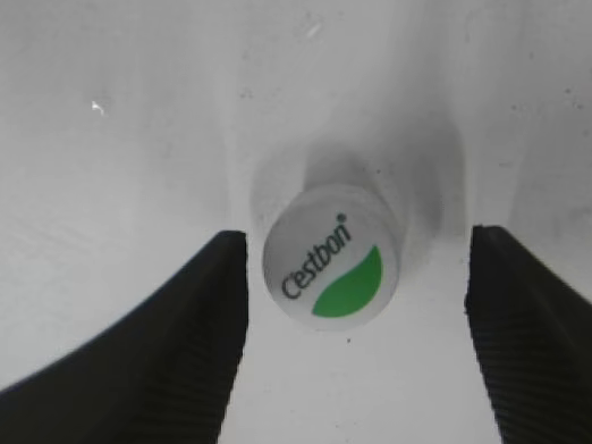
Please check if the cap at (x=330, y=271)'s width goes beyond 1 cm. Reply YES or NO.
YES.
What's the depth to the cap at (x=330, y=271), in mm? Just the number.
119
